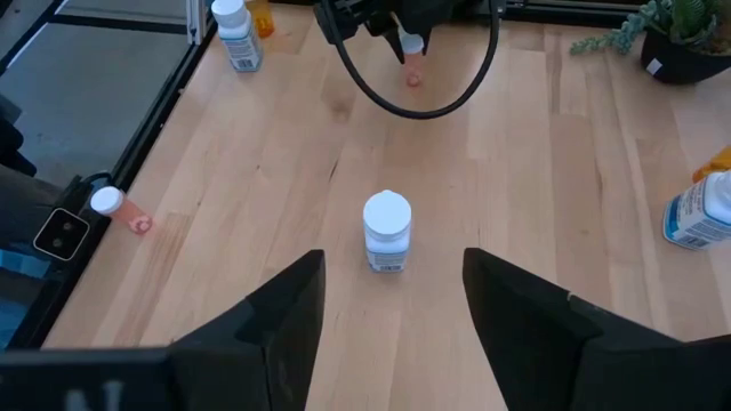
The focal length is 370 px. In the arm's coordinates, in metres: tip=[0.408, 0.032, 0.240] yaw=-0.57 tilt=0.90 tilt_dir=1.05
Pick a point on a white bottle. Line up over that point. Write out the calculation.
White bottle: pixel (697, 222)
Going straight down, the gripper lands at: (395, 372)
Gap right in the picture ~ 0.273 m
Gap up in the picture ~ 0.115 m
Picture right, in the arm's axes = (cos(yaw), sin(yaw)) = (cos(-0.57), sin(-0.57)) = (0.842, -0.540)
Picture up, in the arm's axes = (-sin(yaw), cos(yaw)) = (0.540, 0.842)
Move = gap right * picture right + gap up * picture up = 0.273 * (0.842, -0.540) + 0.115 * (0.540, 0.842) = (0.292, -0.051) m
Target = tip + move = (0.408, 0.032) + (0.292, -0.051) = (0.700, -0.019) m
Length of the move = sqrt(0.292**2 + (-0.051)**2) = 0.296 m
Lined up already (within 0.02 m)? 0.296 >= 0.02, so no
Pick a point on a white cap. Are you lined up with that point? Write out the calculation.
White cap: pixel (107, 199)
Going straight down, the gripper lands at: (395, 372)
Gap right in the picture ~ -0.267 m
Gap up in the picture ~ 0.145 m
Picture right, in the arm's axes = (cos(yaw), sin(yaw)) = (cos(-0.57), sin(-0.57)) = (0.842, -0.540)
Picture up, in the arm's axes = (-sin(yaw), cos(yaw)) = (0.540, 0.842)
Move = gap right * picture right + gap up * picture up = -0.267 * (0.842, -0.540) + 0.145 * (0.540, 0.842) = (-0.147, 0.266) m
Target = tip + move = (0.408, 0.032) + (-0.147, 0.266) = (0.261, 0.298) m
Length of the move = sqrt((-0.147)**2 + 0.266**2) = 0.304 m
Lined up (within 0.02 m)? 0.304 >= 0.02, so no
